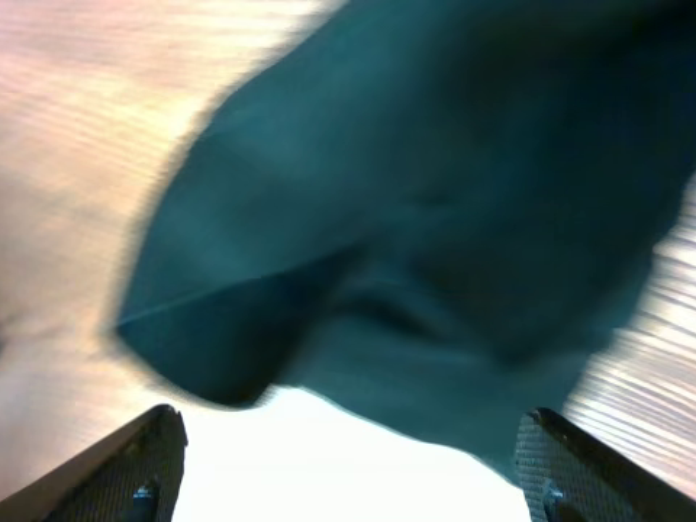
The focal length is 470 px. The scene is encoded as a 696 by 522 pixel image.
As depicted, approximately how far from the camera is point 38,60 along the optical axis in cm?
25.1

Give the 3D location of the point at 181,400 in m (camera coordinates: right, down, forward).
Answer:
(-0.104, 0.088, 0.294)

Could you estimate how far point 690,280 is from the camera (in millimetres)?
196

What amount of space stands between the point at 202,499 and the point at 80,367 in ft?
0.394

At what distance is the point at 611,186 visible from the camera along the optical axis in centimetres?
18.3

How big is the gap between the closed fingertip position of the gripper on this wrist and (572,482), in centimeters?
4.1

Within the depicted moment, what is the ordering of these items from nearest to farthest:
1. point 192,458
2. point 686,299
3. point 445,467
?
1. point 686,299
2. point 445,467
3. point 192,458

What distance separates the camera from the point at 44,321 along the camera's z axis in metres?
0.308

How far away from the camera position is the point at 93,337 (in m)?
0.300

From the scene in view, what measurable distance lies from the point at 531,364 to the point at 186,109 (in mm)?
204

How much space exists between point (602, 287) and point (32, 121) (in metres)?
0.306

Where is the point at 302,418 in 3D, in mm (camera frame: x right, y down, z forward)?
(-26, 91, 273)

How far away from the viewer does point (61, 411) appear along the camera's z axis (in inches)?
12.97

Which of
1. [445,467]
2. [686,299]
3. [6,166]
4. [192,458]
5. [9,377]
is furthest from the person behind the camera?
[9,377]

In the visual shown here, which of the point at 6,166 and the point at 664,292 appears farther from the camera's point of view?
the point at 6,166

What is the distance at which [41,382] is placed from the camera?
0.326m

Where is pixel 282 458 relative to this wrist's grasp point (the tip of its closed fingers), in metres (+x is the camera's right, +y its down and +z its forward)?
(-0.040, 0.086, 0.191)

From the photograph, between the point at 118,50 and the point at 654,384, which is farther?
the point at 118,50

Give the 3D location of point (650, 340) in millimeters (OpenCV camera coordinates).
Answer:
(134, 35, 207)

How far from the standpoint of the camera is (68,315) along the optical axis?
0.984ft

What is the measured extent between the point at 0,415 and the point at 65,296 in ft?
0.443

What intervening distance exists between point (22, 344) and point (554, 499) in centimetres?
35.4

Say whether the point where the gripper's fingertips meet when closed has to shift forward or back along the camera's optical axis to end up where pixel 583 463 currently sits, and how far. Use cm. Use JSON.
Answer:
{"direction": "back", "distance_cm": 2.6}

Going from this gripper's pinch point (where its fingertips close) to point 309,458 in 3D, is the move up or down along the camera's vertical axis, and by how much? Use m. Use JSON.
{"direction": "down", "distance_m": 0.083}

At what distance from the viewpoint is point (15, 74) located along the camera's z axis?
25.7 cm

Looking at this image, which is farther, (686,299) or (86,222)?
(86,222)

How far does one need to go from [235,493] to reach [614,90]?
30.6cm
